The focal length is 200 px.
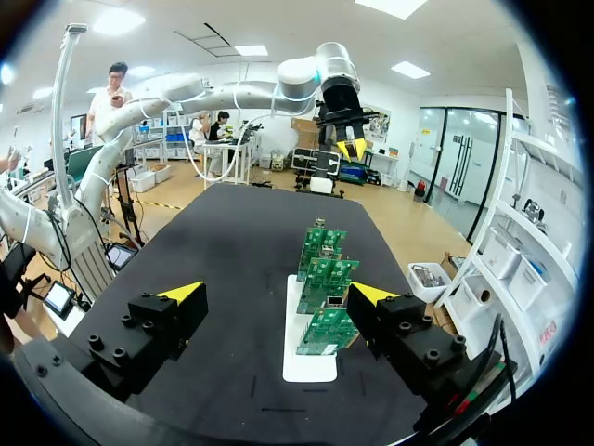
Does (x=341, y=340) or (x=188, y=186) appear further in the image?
(x=188, y=186)

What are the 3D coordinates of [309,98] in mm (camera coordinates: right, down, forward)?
(66, -305, 440)

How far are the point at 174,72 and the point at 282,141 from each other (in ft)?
12.18

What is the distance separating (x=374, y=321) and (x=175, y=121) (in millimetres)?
5476

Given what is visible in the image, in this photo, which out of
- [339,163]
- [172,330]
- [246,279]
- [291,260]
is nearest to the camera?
[172,330]

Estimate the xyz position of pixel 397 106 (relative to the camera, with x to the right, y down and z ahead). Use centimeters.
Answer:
(275.0, -267.3, 361.8)

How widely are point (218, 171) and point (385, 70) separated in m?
3.91

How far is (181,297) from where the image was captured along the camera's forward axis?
0.258 ft

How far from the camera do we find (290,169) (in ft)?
14.22

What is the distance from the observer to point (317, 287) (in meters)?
0.26

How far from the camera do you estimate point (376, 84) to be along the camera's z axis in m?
3.46

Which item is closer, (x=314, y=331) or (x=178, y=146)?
(x=314, y=331)

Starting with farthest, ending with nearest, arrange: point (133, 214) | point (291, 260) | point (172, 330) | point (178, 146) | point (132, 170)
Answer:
point (178, 146), point (132, 170), point (133, 214), point (291, 260), point (172, 330)

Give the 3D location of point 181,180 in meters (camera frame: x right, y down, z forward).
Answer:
(-1.814, -0.636, 3.099)

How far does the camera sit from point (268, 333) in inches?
10.94

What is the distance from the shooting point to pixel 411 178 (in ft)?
13.89

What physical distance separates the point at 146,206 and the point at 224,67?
12.369ft

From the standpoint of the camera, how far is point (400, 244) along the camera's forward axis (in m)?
1.99

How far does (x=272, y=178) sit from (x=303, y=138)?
1122mm

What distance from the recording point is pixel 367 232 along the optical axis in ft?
2.02

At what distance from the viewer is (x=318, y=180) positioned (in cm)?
276.1

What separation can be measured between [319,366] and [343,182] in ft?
12.98

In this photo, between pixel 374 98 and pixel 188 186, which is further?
pixel 374 98
